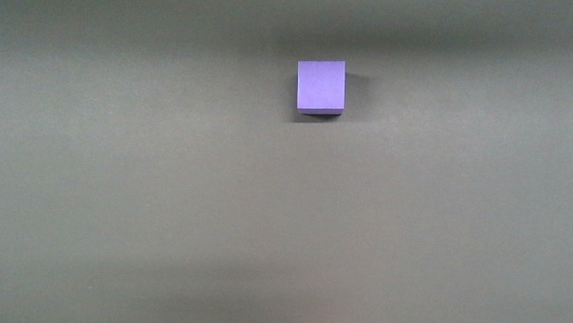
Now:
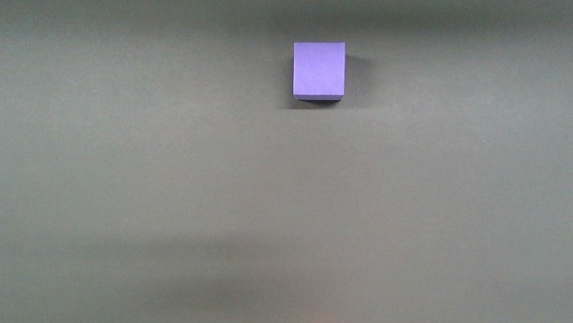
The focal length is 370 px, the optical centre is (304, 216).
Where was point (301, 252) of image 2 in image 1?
[303, 257]
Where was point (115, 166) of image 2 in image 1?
[129, 175]
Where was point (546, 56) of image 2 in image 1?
[532, 74]
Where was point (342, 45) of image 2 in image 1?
[342, 63]
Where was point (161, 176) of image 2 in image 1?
[172, 185]
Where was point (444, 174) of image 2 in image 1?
[439, 184]
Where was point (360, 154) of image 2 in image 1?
[359, 165]
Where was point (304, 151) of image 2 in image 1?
[306, 161]
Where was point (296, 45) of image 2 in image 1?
[300, 63]
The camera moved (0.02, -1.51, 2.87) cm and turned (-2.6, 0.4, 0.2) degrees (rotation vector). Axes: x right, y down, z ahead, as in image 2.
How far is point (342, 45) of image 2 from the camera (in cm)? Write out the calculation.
Match in image 1: (342, 63)
Lens distortion: small
Corrected for the turn = (342, 63) rotated by (2.6, -0.4, -0.2) degrees = (340, 43)
Disparity in x = 340 − 342 = -2 px, too small to triangulate
Estimated depth ≈ 43.3 cm
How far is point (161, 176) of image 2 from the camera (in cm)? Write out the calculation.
Match in image 1: (172, 185)
Lens distortion: small
Corrected for the turn = (172, 185) rotated by (2.6, -0.4, -0.2) degrees = (168, 168)
Disparity in y = 168 − 176 = -8 px, too small to triangulate
Estimated depth ≈ 53.3 cm
